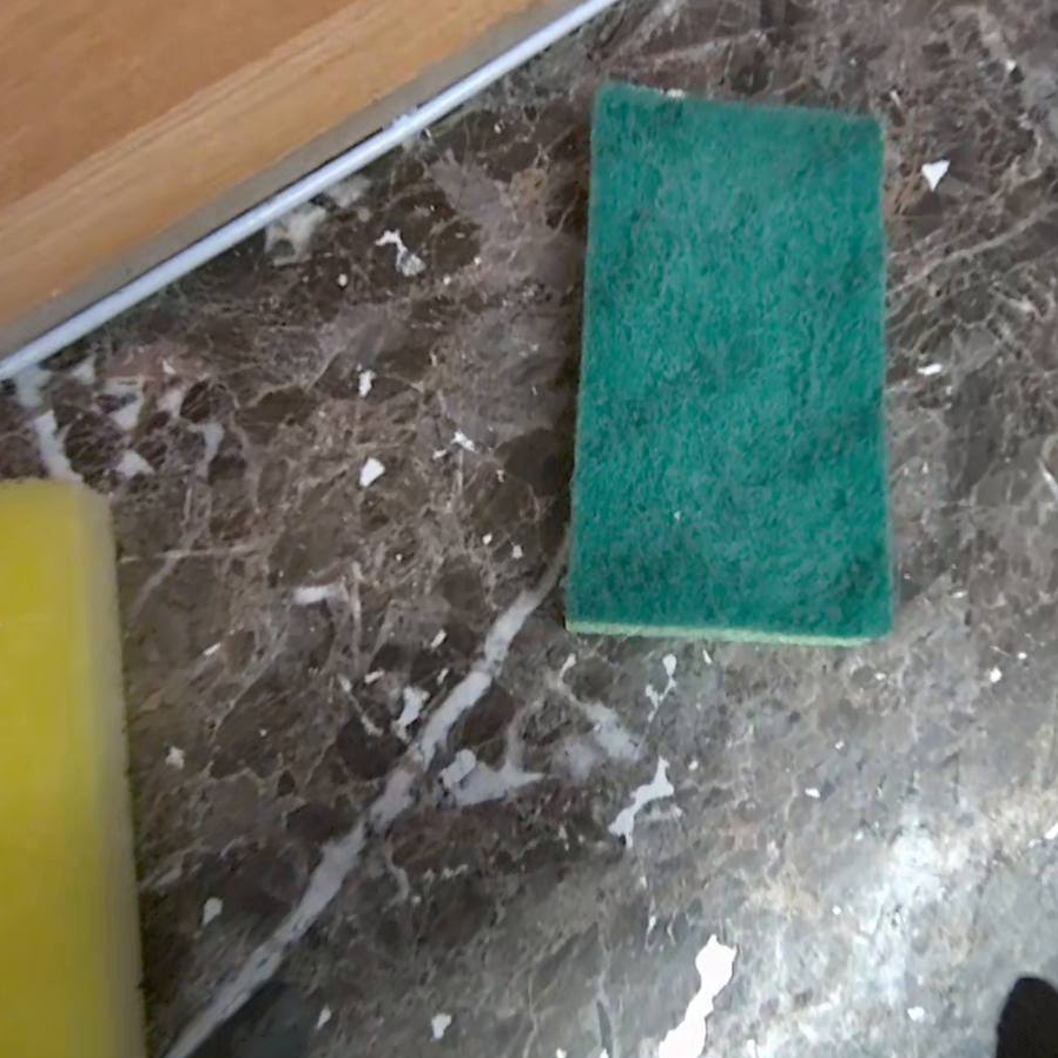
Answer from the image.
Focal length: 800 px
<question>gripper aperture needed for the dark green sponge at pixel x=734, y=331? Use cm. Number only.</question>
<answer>7</answer>
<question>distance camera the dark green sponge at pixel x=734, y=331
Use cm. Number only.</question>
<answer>18</answer>
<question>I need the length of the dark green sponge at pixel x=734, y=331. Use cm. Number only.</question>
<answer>12</answer>
